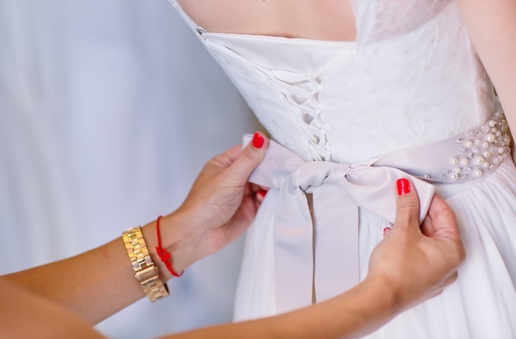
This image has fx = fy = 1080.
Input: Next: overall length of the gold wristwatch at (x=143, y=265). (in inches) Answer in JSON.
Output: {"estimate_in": 3}
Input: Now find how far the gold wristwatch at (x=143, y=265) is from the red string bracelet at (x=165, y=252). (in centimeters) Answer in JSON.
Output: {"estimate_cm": 2}
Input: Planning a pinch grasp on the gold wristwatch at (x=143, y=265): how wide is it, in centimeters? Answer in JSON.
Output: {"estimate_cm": 2}
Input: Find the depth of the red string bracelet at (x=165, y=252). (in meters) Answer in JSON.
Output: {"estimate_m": 1.02}
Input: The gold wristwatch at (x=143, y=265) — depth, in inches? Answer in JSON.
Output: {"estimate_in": 40}
